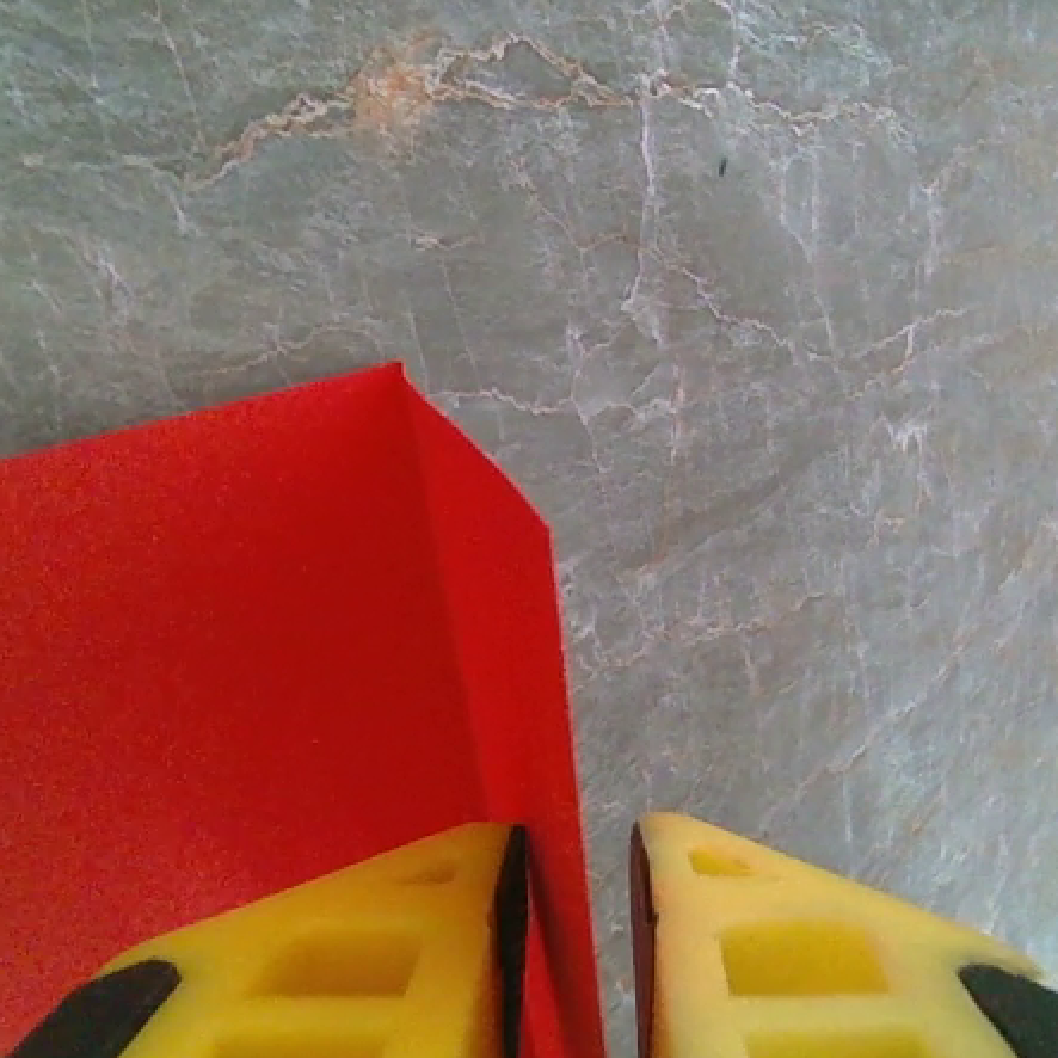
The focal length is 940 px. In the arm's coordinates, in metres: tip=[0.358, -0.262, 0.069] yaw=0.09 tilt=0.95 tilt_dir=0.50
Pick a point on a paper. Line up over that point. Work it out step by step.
Paper: pixel (175, 734)
Going straight down, the gripper lands at: (296, 758)
Error right in the picture ≈ -0.015 m
Error up in the picture ≈ 0.007 m
Picture right, in the arm's axes = (cos(yaw), sin(yaw)) = (cos(0.09), sin(0.09)) = (0.996, 0.090)
Picture up, in the arm's axes = (-sin(yaw), cos(yaw)) = (-0.090, 0.996)
Move = error right × picture right + error up × picture up = -0.015 × (0.996, 0.090) + 0.007 × (-0.090, 0.996) = (-0.016, 0.006) m
New position = tip + move = (0.358, -0.262) + (-0.016, 0.006) = (0.342, -0.256) m
Length of the move = √((-0.016)² + 0.006²) = 0.017 m
Already lined up (within 0.02 m)? 0.017 < 0.02, so yes
